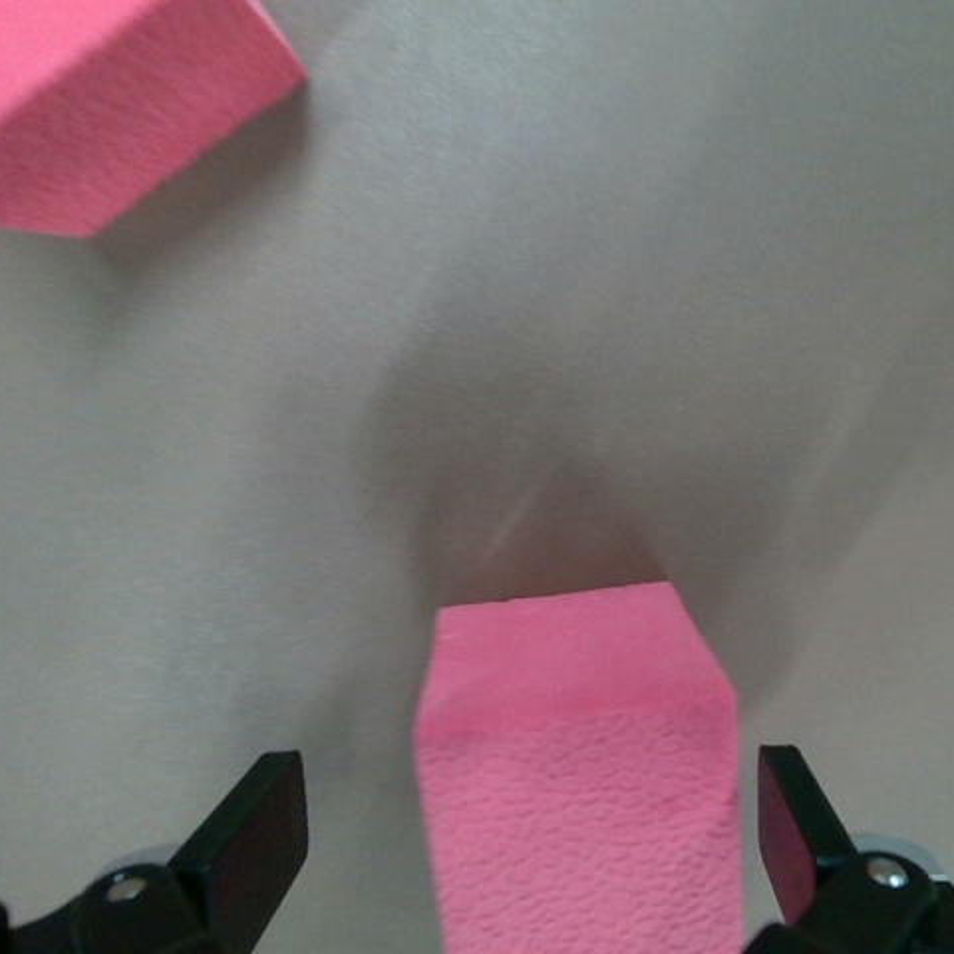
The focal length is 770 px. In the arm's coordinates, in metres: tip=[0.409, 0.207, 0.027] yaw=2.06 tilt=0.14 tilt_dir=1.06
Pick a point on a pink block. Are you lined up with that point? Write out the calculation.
Pink block: at (575, 730)
Where the gripper would land: (532, 760)
Error right in the image ≈ 0.008 m
Error up in the image ≈ 0.021 m
Image right, in the arm's axes = (cos(yaw), sin(yaw)) = (cos(2.06), sin(2.06)) = (-0.470, 0.883)
Image up, in the arm's axes = (-sin(yaw), cos(yaw)) = (-0.883, -0.470)
Move = error right × image right + error up × image up = 0.008 × (-0.470, 0.883) + 0.021 × (-0.883, -0.470) = (-0.022, -0.003) m
Target = tip + move = (0.409, 0.207) + (-0.022, -0.003) = (0.387, 0.204) m
Distance to move = √((-0.022)² + (-0.003)²) = 0.022 m
Lined up (within 0.02 m)? 0.022 ≥ 0.02, so no
